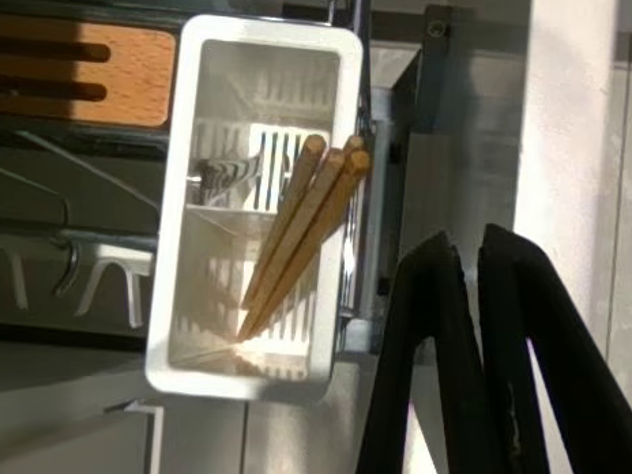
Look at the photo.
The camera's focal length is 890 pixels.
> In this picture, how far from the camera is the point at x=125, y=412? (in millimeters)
501
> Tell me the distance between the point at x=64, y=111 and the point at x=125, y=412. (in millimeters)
174
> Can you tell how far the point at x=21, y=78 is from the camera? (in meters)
0.429
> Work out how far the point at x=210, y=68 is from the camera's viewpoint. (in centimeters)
41.4
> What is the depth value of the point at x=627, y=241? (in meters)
0.893
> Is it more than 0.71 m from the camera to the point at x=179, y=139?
nope
